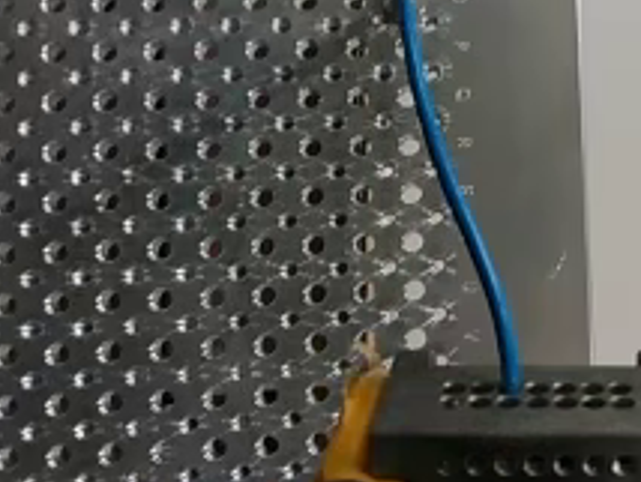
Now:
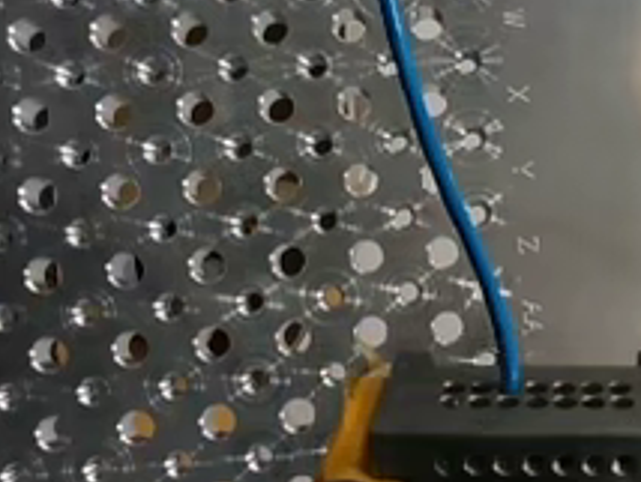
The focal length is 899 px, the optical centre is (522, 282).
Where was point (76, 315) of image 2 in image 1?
out of view
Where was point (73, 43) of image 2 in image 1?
[192, 404]
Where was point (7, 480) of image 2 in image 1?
out of view
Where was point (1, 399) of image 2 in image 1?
out of view
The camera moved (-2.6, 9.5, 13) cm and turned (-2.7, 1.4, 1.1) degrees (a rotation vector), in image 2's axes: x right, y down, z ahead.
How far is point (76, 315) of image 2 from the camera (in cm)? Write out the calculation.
Same point in image 1: out of view, so can't triangulate
Depth by eye: about 23.0 cm
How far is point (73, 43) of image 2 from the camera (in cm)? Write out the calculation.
Same point in image 1: (192, 404)
Lens distortion: small
With the camera's turn undone = (192, 404) rotated by (2.7, -1.4, -1.1) degrees = (171, 369)
Shift in y = 369 - 43 = 326 px
Pixels from centre = 369 - 282 = 87 px
Depth = (focal length * move down - pixels from centre * move ahead) / shift = (899 * 9.5 - 87 * 13) / 326 = (8540.5 - 1131) / 326 = 7409.5 / 326 = 22.7 cm
